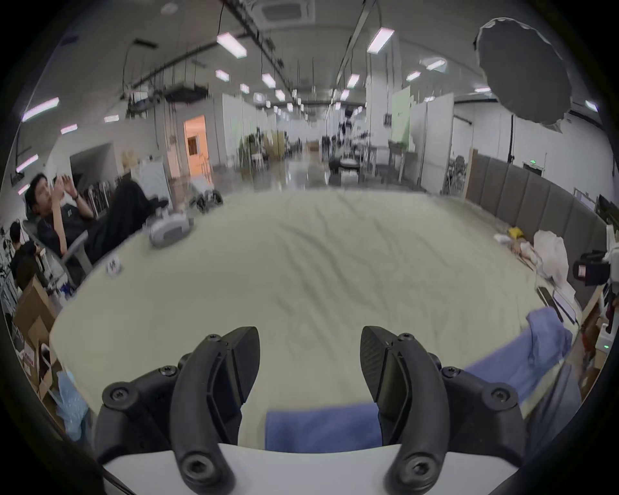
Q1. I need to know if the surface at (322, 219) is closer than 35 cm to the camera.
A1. No.

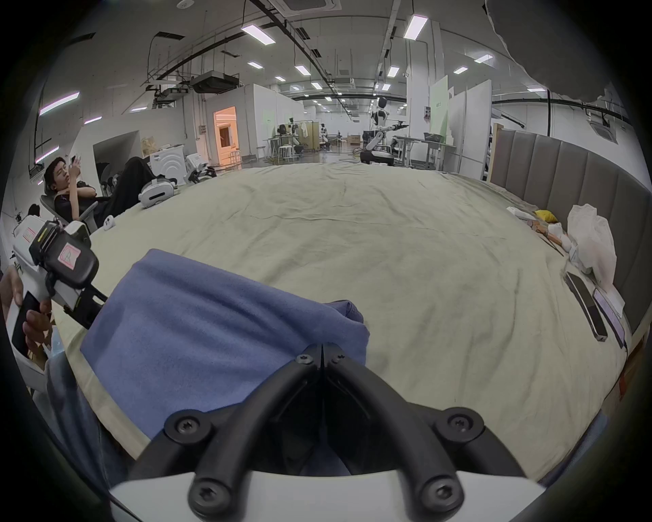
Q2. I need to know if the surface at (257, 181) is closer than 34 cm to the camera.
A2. No.

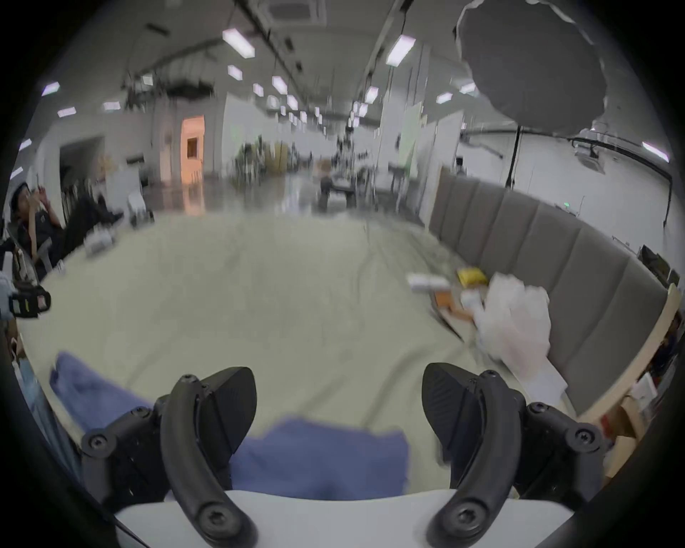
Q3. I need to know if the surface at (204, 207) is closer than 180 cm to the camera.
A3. No.

